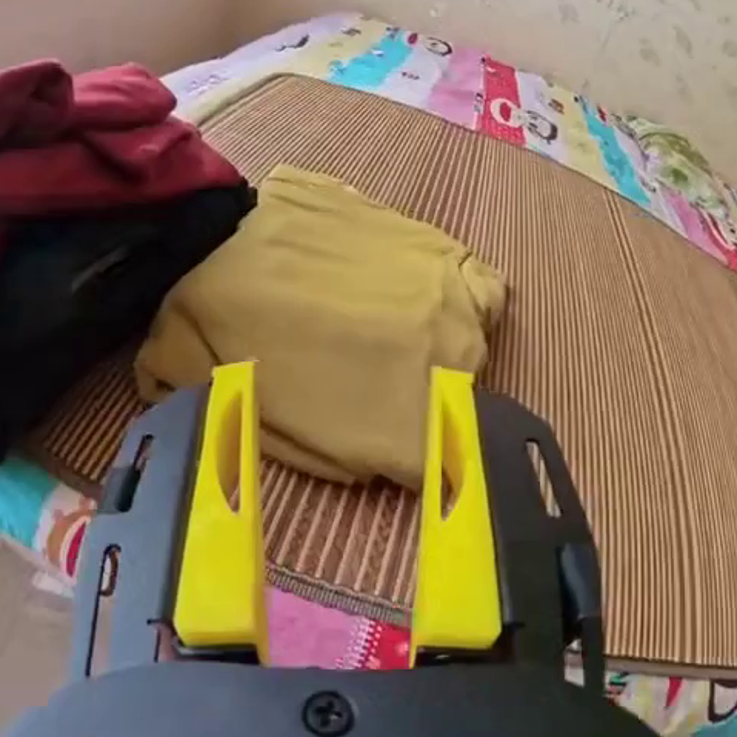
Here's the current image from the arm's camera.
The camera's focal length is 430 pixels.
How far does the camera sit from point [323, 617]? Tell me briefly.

Point [323, 617] lies at roughly 9.6 inches from the camera.

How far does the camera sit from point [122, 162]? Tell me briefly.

Point [122, 162] lies at roughly 10.1 inches from the camera.

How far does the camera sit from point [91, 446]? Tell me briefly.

Point [91, 446] lies at roughly 10.7 inches from the camera.

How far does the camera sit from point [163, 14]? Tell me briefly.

Point [163, 14] lies at roughly 38.6 inches from the camera.

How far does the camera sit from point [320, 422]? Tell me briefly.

Point [320, 422] lies at roughly 11.7 inches from the camera.

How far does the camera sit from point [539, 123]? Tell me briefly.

Point [539, 123] lies at roughly 35.5 inches from the camera.

